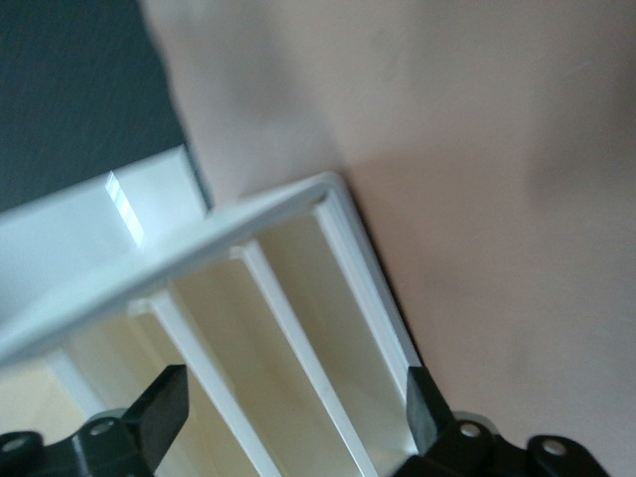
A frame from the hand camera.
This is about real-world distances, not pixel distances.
Point column 398, row 311 and point column 458, row 346 sit about 0.064 m from each other.
The depth of point column 398, row 311 exceeds that of point column 470, row 81 by 0.159 m.
In the comparison between point column 214, row 109 and point column 458, row 346, the closer to the camera is point column 458, row 346.
The estimated depth of point column 459, row 399 from the camera is 0.319 m.
